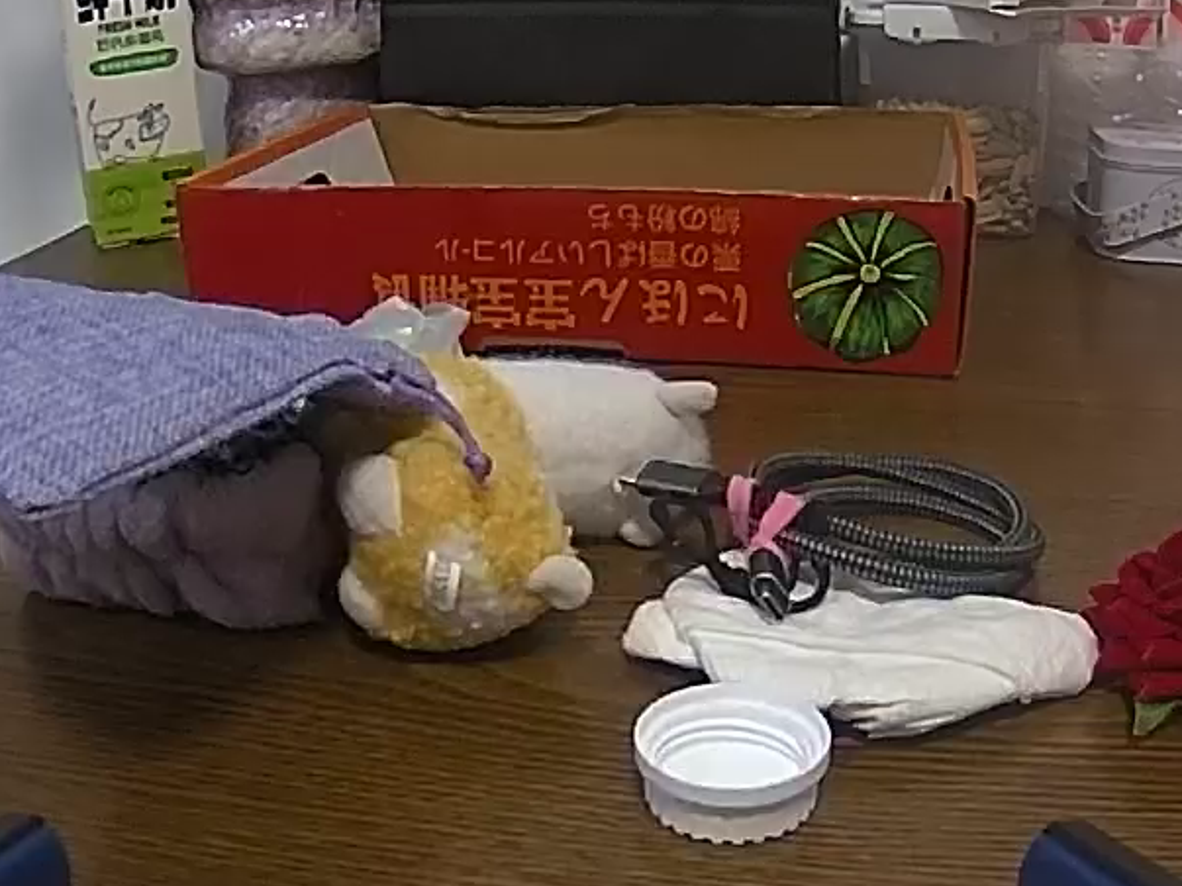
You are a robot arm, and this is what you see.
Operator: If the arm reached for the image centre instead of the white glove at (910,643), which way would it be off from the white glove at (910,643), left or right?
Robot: left
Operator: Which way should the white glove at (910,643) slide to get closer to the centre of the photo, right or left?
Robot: left
